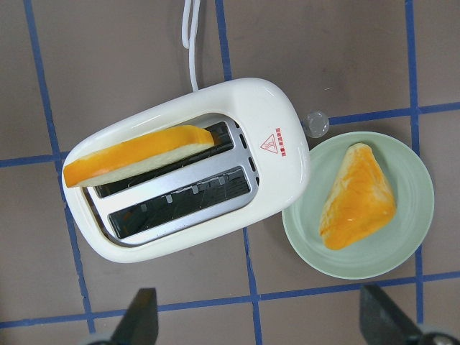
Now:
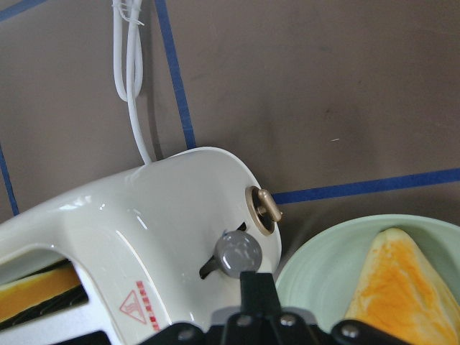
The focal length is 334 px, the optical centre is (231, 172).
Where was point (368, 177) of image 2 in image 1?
[344, 113]
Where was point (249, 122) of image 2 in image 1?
[273, 73]
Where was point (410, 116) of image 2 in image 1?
[369, 77]
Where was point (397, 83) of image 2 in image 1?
[364, 57]
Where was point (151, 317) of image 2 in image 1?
[281, 148]
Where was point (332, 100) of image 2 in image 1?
[327, 63]
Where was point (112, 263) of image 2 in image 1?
[261, 119]
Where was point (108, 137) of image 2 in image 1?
[159, 75]
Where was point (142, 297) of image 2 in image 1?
[278, 137]
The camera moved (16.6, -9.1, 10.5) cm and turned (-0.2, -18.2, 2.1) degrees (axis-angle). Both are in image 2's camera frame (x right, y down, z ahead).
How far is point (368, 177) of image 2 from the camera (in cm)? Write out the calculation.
Match in image 1: (344, 113)
Lens distortion: small
Without the rotation = (344, 113) rotated by (0.2, 18.2, -2.1) degrees = (479, 94)
Shift in x = 479 - 368 = 111 px
Pixels from centre = 479 - 231 = 248 px
Depth = (focal length · move right - pixels from centre · move ahead) / shift = (334 · 16.6 - 248 · 10.5) / 111 = (5544.4 - 2604) / 111 = 2940.4 / 111 = 26.5 cm
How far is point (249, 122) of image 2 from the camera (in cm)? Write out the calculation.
Match in image 1: (273, 73)
Lens distortion: small
Without the rotation = (273, 73) rotated by (0.2, 18.2, -2.1) degrees = (385, 58)
Shift in x = 385 - 249 = 136 px
Pixels from centre = 385 - 231 = 154 px
Depth = (focal length · move right - pixels from centre · move ahead) / shift = (334 · 16.6 - 154 · 10.5) / 136 = (5544.4 - 1617) / 136 = 3927.4 / 136 = 28.9 cm
